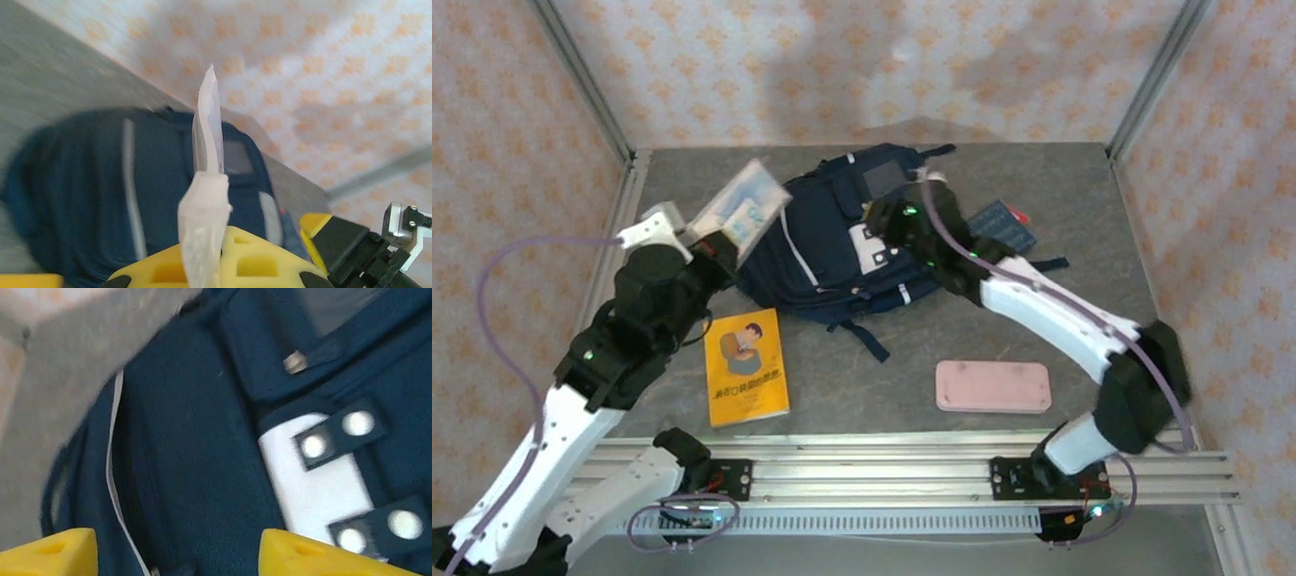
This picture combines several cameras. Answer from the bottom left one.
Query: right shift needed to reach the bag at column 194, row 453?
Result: Yes
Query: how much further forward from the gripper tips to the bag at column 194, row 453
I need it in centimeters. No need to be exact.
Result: Something like 20 cm.
